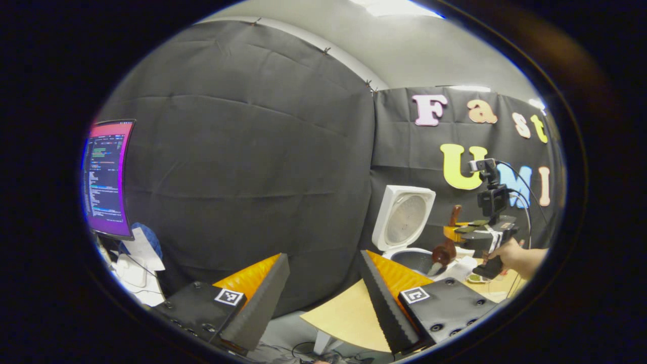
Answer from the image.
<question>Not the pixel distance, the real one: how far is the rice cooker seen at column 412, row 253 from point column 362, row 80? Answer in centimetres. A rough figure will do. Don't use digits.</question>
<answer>one hundred forty-nine centimetres</answer>
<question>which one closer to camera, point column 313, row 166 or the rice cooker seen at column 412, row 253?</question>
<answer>the rice cooker seen at column 412, row 253</answer>
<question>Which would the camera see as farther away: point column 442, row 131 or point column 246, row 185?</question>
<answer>point column 442, row 131</answer>
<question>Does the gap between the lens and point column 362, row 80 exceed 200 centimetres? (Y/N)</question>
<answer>N</answer>
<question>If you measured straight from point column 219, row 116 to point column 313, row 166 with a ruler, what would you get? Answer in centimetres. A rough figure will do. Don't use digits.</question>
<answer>fifty-one centimetres</answer>
